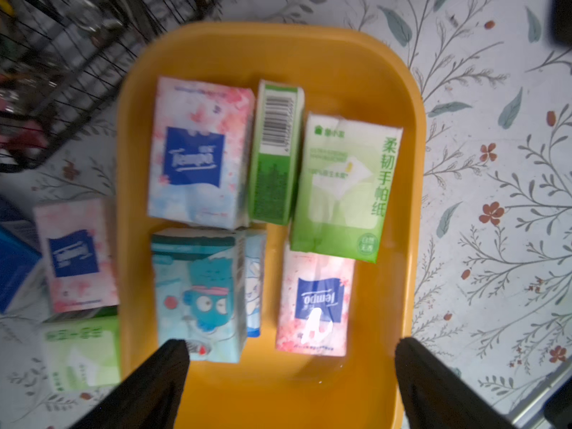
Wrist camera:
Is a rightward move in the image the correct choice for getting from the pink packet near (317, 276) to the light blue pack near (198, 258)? no
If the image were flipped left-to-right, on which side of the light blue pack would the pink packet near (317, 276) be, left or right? left
